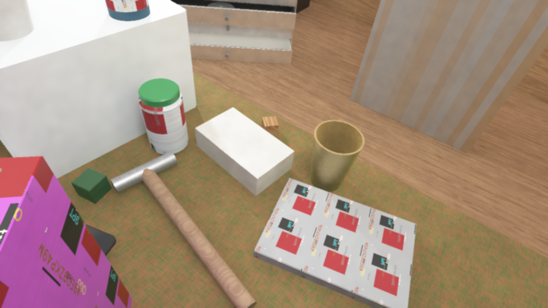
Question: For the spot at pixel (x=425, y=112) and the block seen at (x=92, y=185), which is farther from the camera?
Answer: Of the pair the spot at pixel (x=425, y=112) and the block seen at (x=92, y=185), the one farther out is the spot at pixel (x=425, y=112).

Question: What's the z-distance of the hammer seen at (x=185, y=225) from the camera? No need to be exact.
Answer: The distance between the lens and the hammer seen at (x=185, y=225) is 19 inches.

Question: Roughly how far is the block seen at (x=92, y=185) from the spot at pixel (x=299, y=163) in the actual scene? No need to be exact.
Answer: In the real scene, the block seen at (x=92, y=185) and the spot at pixel (x=299, y=163) are separated by 14 inches, point to point.

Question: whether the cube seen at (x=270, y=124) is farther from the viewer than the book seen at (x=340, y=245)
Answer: Yes.

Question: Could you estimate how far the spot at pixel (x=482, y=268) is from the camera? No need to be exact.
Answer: The spot at pixel (x=482, y=268) is at a depth of 20 inches.

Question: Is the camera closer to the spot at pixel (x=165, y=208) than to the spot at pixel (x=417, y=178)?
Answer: Yes.

